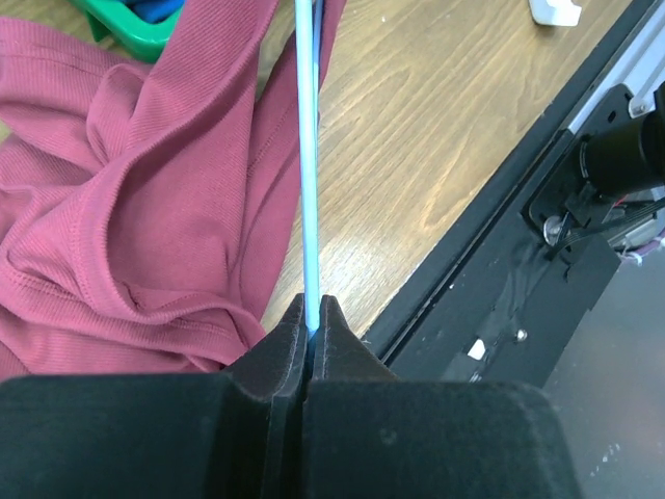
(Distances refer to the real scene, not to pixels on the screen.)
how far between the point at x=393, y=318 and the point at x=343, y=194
Estimated: 10.0 centimeters.
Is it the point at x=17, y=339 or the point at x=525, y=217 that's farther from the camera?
The point at x=525, y=217, by depth.
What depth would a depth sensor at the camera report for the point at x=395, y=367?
Looks like 30.2 centimeters.
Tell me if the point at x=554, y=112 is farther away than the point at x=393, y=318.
Yes.
